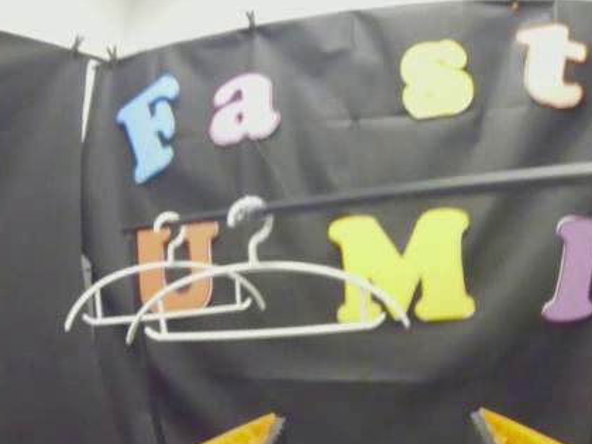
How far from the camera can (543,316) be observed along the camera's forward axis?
0.908 meters

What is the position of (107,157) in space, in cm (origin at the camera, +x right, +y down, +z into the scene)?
(-59.4, -23.0, 131.7)

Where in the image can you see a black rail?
(457, 183)

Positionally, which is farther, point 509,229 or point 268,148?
point 268,148

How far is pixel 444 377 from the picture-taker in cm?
96.5

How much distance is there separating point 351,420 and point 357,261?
46.0 cm

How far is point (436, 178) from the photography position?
1.028m

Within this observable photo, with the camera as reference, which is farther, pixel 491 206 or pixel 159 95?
pixel 159 95

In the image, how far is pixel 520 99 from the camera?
97.7cm

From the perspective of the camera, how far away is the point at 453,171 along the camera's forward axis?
1017 mm

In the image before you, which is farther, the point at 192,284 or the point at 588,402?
the point at 192,284

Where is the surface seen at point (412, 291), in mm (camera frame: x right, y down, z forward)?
(266, 181, 1005)

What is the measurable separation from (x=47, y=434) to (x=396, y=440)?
1005 millimetres

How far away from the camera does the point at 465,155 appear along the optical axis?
1.012 metres

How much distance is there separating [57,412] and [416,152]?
1.266m

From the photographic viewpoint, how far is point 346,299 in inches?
41.58

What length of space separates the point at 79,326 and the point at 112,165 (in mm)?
544

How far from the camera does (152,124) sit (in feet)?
4.204
